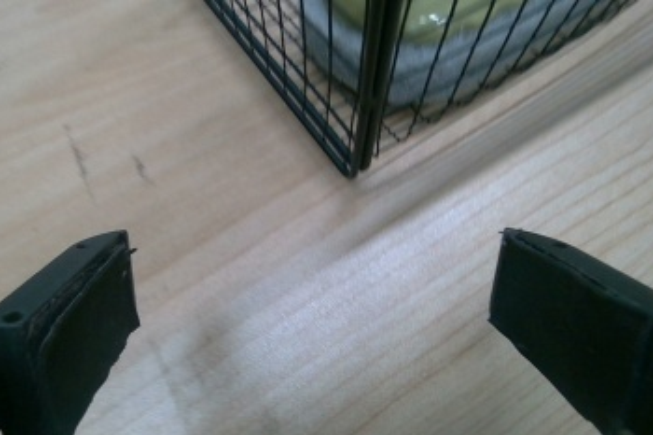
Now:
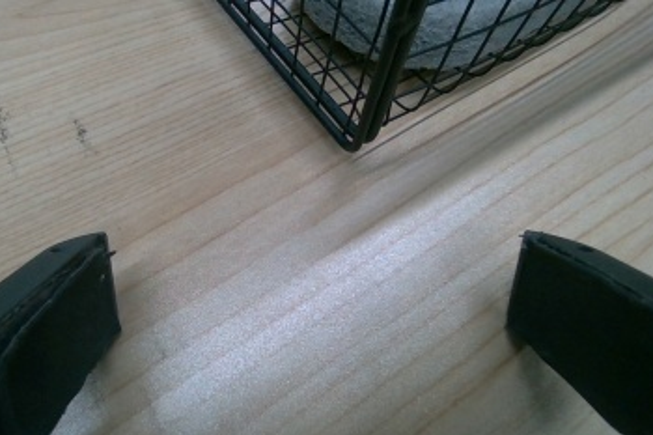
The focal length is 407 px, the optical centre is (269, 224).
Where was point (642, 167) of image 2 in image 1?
[610, 179]
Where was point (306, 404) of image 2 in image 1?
[313, 376]
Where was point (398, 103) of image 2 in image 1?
[390, 133]
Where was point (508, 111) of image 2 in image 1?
[492, 132]
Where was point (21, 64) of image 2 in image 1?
[91, 111]
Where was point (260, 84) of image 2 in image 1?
[279, 119]
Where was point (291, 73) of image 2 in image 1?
[302, 110]
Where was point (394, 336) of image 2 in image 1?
[382, 327]
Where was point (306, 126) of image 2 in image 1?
[317, 154]
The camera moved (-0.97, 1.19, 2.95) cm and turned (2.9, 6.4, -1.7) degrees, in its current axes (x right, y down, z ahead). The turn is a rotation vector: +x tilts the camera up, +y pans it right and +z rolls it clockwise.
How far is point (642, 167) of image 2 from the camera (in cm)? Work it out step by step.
In image 1: (610, 179)
Lens distortion: small
With the camera's turn undone = (610, 179) rotated by (-2.9, -6.4, 1.7) degrees = (539, 211)
Shift in x = 539 - 642 = -103 px
Pixels from centre = 539 - 269 = 270 px
Depth = (focal length * move right - pixels from centre * move ahead) / shift = (407 * (-0.97) - 270 * 2.95) / (-103) = (-394.79 - 796.5) / (-103) = -1191.29 / (-103) = 11.6 cm
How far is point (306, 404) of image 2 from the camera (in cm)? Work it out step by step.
In image 1: (313, 376)
Lens distortion: small
With the camera's turn undone = (313, 376) rotated by (-2.9, -6.4, 1.7) degrees = (263, 400)
Shift in x = 263 - 306 = -43 px
Pixels from centre = 263 - 269 = -6 px
Depth = (focal length * move right - pixels from centre * move ahead) / shift = (407 * (-0.97) - (-6) * 2.95) / (-43) = (-394.79 - (-17.7)) / (-43) = -377.09 / (-43) = 8.8 cm
